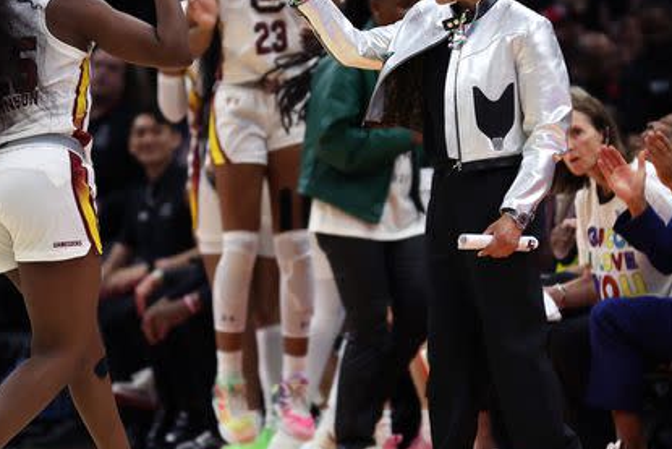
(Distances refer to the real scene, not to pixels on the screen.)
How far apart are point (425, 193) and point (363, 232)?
2.31 ft

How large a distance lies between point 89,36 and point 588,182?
4109mm

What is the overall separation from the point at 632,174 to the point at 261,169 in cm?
356

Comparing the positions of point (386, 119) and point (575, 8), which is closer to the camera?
point (386, 119)

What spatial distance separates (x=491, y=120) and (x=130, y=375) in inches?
355

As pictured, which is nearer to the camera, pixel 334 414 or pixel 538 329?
pixel 538 329

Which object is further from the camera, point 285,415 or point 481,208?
point 285,415

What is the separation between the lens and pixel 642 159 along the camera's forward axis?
13420 millimetres

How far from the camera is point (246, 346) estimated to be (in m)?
17.9

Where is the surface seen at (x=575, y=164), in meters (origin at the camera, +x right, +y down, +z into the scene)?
(0.91, -0.23, 14.38)

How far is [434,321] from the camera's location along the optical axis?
12196 millimetres

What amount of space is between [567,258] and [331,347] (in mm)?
1152

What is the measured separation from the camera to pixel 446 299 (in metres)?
12.1

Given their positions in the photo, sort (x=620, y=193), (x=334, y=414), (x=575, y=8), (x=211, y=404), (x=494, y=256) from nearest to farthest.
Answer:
(x=494, y=256), (x=620, y=193), (x=334, y=414), (x=211, y=404), (x=575, y=8)

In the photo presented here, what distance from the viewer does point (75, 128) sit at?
11.9m

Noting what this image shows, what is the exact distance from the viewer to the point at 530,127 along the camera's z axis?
1180cm

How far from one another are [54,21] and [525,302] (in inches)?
67.1

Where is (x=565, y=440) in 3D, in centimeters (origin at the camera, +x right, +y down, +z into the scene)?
(72, 68, 1191)

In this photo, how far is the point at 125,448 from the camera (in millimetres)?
12125

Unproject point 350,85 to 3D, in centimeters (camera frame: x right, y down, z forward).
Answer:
(6, -57, 1549)

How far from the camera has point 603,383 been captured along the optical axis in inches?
576

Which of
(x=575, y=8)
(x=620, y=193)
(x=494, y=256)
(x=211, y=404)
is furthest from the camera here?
(x=575, y=8)

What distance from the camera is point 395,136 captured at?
50.7 feet
